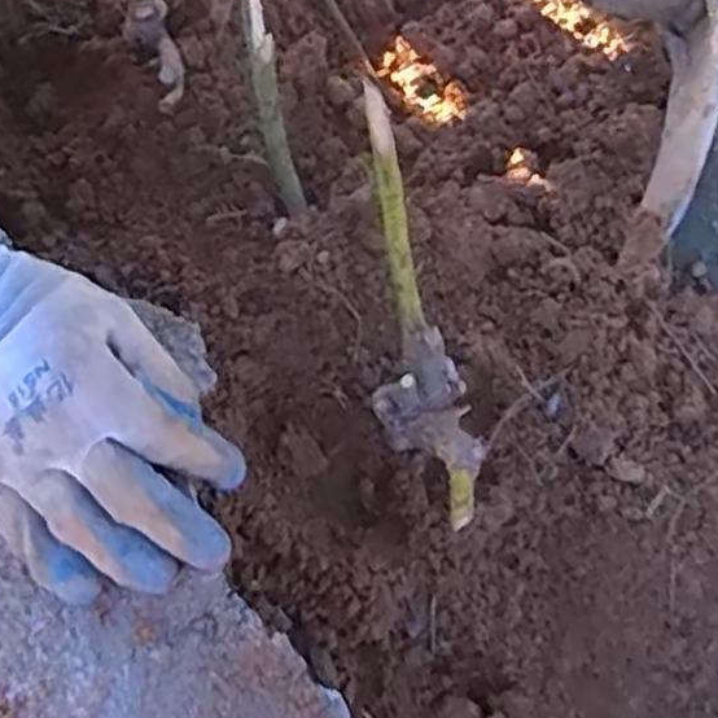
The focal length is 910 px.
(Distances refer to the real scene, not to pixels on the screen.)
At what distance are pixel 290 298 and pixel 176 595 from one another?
0.566ft

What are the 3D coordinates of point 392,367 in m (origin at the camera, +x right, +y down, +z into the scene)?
(0.019, 0.004, 0.519)

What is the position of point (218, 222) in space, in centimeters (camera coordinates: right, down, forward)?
(-8.2, -8.0, 53.2)

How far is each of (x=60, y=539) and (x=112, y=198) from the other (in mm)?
235

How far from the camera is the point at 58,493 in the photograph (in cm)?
38.0

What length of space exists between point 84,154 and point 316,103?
14.5 centimetres

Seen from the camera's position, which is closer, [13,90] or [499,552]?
[499,552]

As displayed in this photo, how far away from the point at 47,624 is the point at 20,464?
69 mm

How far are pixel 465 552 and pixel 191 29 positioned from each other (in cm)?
35.6

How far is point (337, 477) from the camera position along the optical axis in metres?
0.523

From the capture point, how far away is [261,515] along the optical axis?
0.495 metres

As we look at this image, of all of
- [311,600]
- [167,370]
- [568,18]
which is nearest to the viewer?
[167,370]

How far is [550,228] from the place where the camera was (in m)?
0.524

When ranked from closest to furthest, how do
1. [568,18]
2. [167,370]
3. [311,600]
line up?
1. [167,370]
2. [311,600]
3. [568,18]

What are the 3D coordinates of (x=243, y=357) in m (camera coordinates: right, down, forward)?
(-0.063, -0.001, 0.502)

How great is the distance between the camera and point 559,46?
1.810 ft

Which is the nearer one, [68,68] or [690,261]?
[690,261]

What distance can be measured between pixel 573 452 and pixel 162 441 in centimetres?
23.2

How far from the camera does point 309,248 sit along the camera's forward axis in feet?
1.636

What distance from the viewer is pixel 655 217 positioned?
0.450m

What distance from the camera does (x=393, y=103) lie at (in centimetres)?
57.1

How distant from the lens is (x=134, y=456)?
1.259 ft
